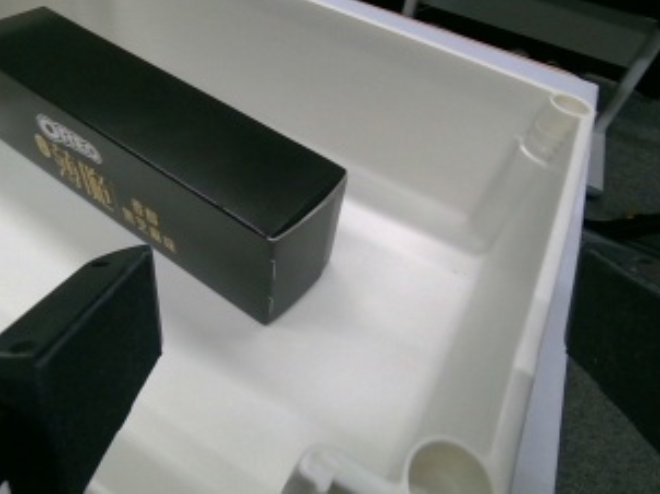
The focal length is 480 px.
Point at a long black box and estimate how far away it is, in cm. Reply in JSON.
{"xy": [224, 193], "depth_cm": 16.6}
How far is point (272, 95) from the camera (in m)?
0.276
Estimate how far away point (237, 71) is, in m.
0.278
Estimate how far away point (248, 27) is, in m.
0.258
